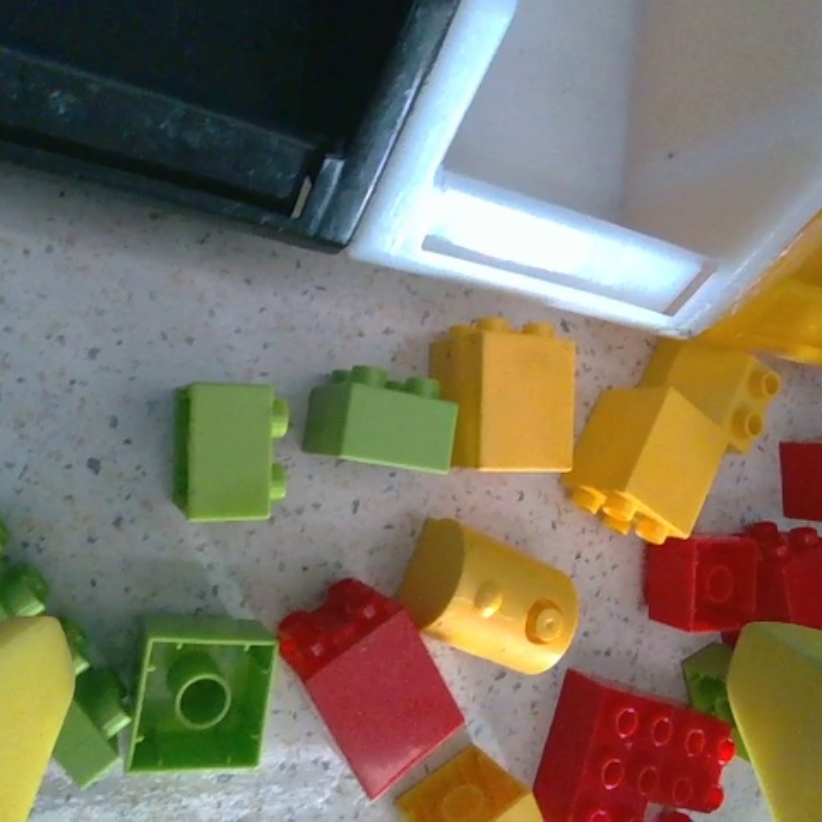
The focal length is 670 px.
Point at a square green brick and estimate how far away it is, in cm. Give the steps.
Position in the image: (208, 667)
Opposite edges: (138, 690), (266, 704)
Size in the image = sqrt((266 - 138)^2 + (704 - 690)^2) = 129 px
Real size ≈ 3.1 cm
Depth = focal length * real size / size in the image = 670 * 3.1 / 129 = 16.1 cm
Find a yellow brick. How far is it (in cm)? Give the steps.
Position in the image: (509, 377)
Opposite edges: (499, 470), (503, 320)
Size in the image = sqrt((503 - 499)^2 + (470 - 320)^2) = 150 px
Real size ≈ 4.3 cm
Depth = focal length * real size / size in the image = 670 * 4.3 / 150 = 19.2 cm
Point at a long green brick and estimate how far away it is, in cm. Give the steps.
Position in the image: (226, 480)
Opposite edges: (229, 519), (232, 383)
Size in the image = sqrt((232 - 229)^2 + (519 - 383)^2) = 136 px
Real size ≈ 3.1 cm
Depth = focal length * real size / size in the image = 670 * 3.1 / 136 = 15.3 cm
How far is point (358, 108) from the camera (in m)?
0.146
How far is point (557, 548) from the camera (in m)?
0.229
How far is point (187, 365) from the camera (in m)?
0.180
